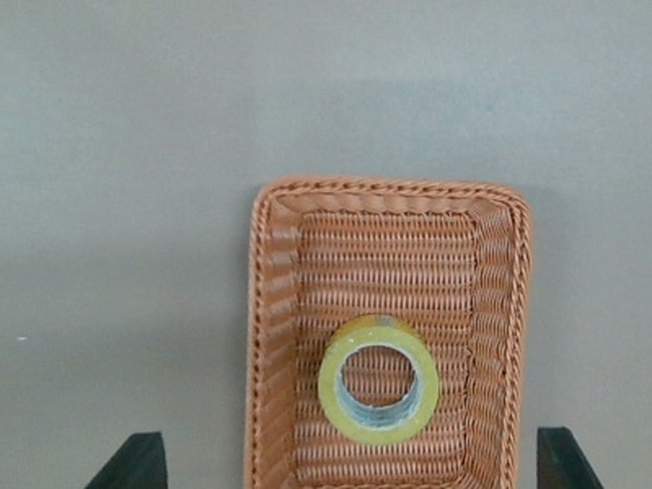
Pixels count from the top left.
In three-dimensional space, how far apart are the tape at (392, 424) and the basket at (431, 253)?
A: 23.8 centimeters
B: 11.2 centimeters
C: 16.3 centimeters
C
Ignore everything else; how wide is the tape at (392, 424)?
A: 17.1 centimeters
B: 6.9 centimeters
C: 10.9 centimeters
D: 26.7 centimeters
C
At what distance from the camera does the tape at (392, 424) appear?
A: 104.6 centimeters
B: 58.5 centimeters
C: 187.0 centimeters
B
